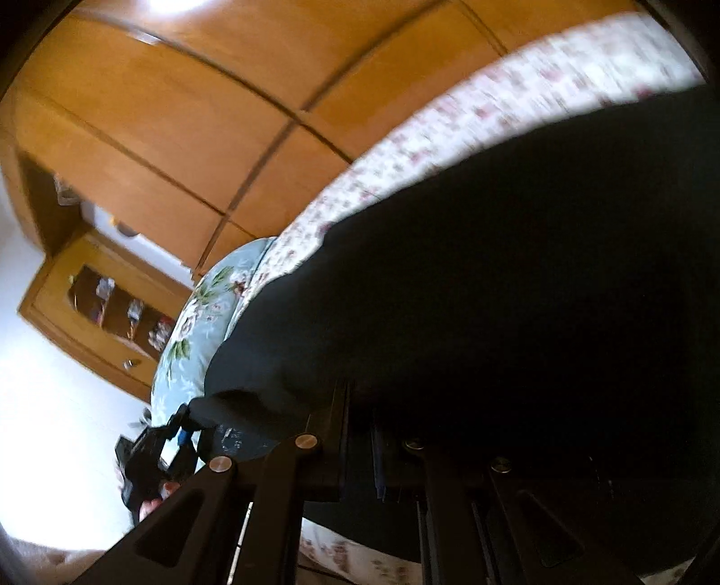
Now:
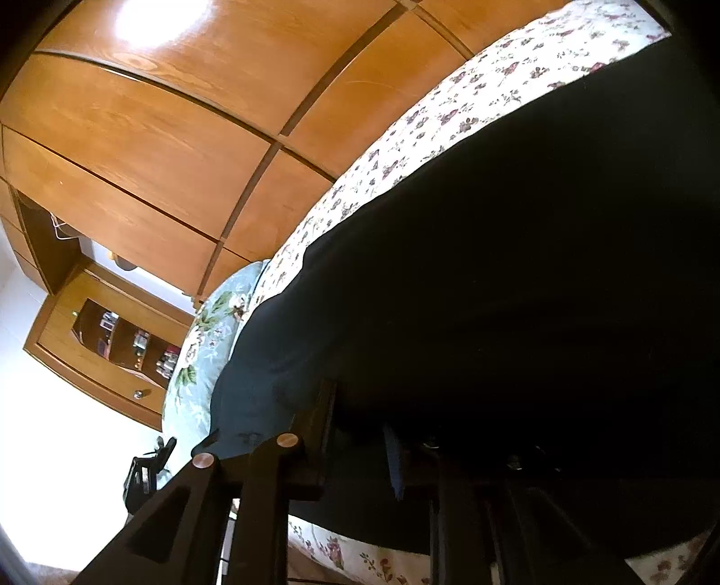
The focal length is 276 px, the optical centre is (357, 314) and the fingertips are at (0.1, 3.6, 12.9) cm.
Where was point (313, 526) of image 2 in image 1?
[317, 526]
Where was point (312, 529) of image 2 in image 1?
[315, 529]
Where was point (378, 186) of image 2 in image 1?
[404, 171]
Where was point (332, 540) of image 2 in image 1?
[338, 543]
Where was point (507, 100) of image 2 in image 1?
[551, 106]
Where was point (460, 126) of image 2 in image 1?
[498, 122]
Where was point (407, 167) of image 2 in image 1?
[438, 155]
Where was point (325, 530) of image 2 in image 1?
[331, 532]
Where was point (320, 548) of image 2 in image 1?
[322, 549]
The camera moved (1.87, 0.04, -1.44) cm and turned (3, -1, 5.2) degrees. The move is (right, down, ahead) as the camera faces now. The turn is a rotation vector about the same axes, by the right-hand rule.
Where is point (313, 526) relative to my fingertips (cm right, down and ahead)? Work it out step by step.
Match in image 1: (317, 526)
Lens distortion: too large to triangulate
Depth ~ 14.3 cm
Right of the camera ~ -2.9 cm
Down from the camera ~ 14.2 cm
From the fingertips = (right, down, depth) - fingertips = (-2.9, 14.2, 14.3) - (0.1, 3.6, 12.9) = (-3.0, 10.6, 1.4) cm
Between the fingers? no
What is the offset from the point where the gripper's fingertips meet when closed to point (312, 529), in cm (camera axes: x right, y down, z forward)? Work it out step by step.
Match in image 1: (315, 529)
Lens distortion: too large to triangulate
Depth ~ 14.3 cm
Right of the camera ~ -3.0 cm
Down from the camera ~ 14.6 cm
From the fingertips = (right, down, depth) - fingertips = (-3.0, 14.6, 14.3) - (0.1, 3.6, 12.9) = (-3.1, 11.0, 1.4) cm
Between the fingers? no
